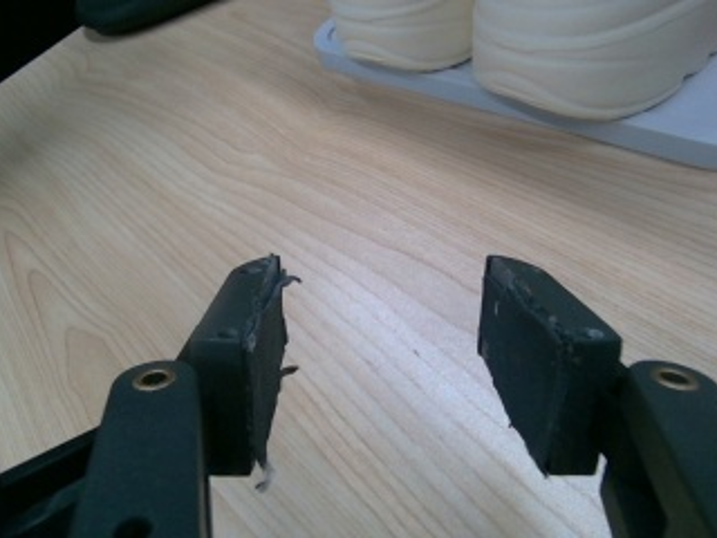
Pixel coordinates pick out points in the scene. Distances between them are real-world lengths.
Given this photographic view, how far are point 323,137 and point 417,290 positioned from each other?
0.11 metres

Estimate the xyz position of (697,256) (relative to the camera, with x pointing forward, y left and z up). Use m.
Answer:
(0.171, -0.117, 0.004)

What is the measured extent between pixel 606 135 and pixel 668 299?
7.7 cm

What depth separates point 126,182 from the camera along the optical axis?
285mm

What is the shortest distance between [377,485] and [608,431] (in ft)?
0.33

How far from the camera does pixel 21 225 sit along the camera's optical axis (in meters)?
0.29

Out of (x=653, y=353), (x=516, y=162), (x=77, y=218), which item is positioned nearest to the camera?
(x=653, y=353)

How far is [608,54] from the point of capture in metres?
0.17

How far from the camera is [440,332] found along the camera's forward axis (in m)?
0.18

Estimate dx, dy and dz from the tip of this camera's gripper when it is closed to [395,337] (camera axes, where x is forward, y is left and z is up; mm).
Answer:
(71, -8, -19)

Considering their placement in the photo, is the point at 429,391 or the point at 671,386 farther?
the point at 429,391

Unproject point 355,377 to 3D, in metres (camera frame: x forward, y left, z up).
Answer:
(0.178, 0.001, -0.040)

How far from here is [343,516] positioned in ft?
0.50

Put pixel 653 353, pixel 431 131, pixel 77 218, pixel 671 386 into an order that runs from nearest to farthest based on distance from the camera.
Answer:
pixel 671 386 < pixel 653 353 < pixel 431 131 < pixel 77 218

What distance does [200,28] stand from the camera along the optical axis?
375 millimetres

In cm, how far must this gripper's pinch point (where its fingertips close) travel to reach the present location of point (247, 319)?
4.2

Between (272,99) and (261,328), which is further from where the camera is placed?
(272,99)

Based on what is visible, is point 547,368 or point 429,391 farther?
point 429,391

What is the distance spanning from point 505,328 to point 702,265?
0.12 metres

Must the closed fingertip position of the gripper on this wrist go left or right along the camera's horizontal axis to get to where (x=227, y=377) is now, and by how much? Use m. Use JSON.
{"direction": "left", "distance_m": 0.025}

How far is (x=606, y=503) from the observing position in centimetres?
7.3

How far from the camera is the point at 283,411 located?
0.18 m

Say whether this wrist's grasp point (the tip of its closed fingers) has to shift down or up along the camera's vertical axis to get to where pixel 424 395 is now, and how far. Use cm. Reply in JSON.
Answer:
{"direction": "down", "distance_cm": 3.7}

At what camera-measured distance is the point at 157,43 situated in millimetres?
380

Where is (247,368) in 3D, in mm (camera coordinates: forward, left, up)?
(72, 16, -15)

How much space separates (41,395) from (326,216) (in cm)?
15.1

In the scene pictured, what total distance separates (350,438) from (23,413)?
151mm
